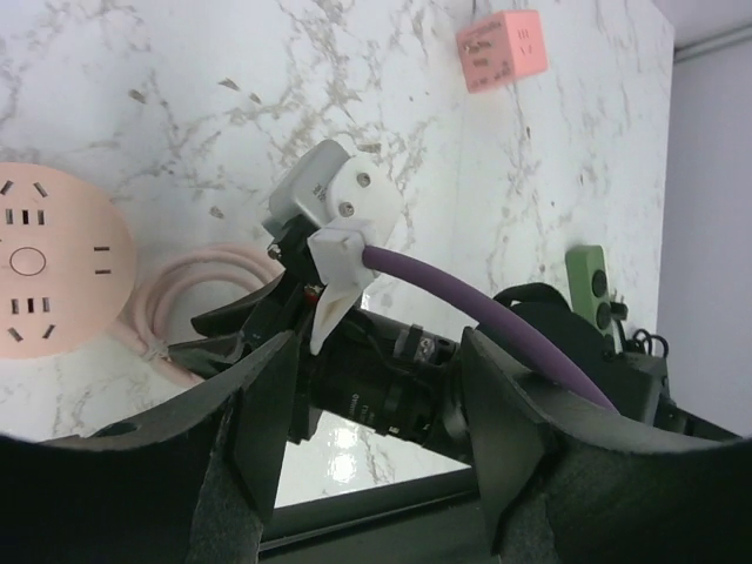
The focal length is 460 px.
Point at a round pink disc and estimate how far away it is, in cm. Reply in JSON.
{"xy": [66, 243], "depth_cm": 24.1}
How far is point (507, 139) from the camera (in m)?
0.518
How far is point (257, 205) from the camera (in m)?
0.339
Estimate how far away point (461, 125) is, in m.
0.471
